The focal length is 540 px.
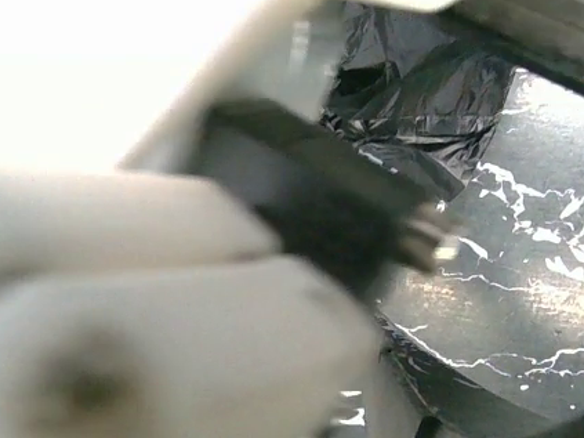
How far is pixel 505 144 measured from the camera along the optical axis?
0.297 meters

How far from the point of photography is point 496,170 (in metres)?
0.301

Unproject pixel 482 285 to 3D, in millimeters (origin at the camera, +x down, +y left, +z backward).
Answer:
(39, -112, -312)

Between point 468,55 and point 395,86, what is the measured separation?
4.1cm

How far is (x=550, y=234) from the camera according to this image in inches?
11.78

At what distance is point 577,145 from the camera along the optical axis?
0.289 metres

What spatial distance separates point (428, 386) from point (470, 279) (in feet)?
0.812

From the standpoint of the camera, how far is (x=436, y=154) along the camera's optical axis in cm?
30.5

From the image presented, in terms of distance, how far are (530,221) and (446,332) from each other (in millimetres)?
82

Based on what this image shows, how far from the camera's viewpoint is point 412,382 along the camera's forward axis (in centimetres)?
8.5

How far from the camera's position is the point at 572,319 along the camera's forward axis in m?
0.304

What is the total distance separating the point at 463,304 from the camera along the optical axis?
317 millimetres

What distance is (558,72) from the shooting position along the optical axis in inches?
2.73

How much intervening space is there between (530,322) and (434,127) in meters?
0.127

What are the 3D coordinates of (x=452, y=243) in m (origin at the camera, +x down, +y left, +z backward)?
(0.015, -0.094, -0.313)

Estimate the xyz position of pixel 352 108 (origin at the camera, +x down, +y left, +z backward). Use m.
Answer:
(-0.062, -0.034, -0.304)
